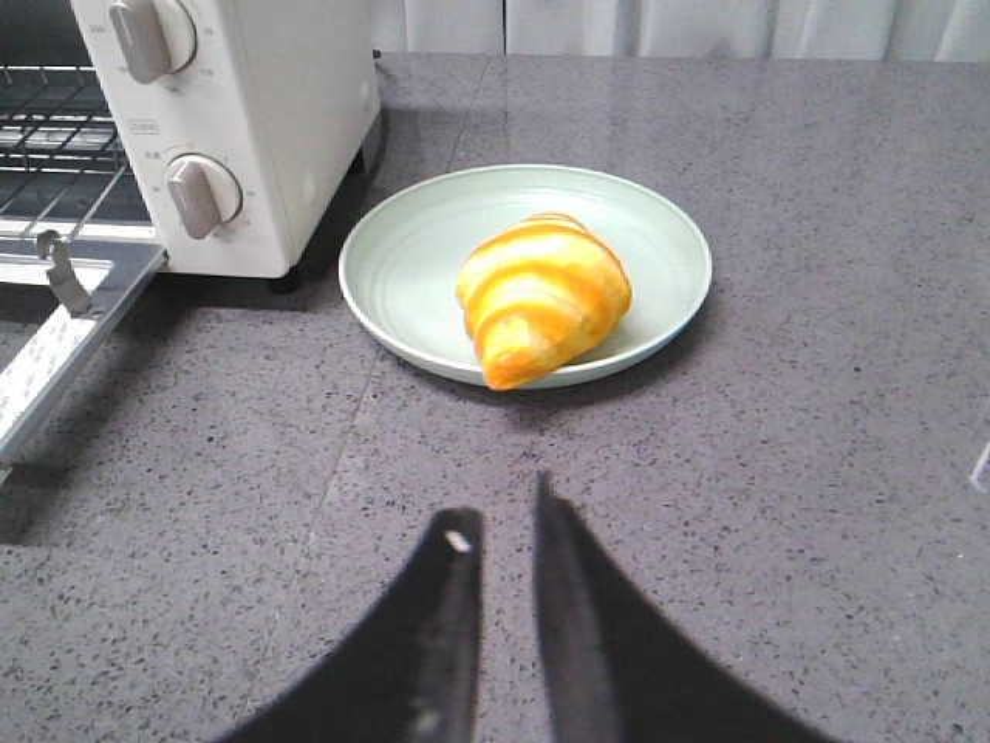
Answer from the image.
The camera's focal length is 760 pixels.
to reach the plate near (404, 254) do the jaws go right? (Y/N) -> N
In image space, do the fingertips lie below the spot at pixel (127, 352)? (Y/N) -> Y
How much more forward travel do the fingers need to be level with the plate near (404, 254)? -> Around 33.7 cm
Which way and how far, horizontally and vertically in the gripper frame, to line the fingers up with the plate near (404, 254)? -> Left 5.5 cm; down 3.1 cm
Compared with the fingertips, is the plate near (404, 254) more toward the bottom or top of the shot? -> Top
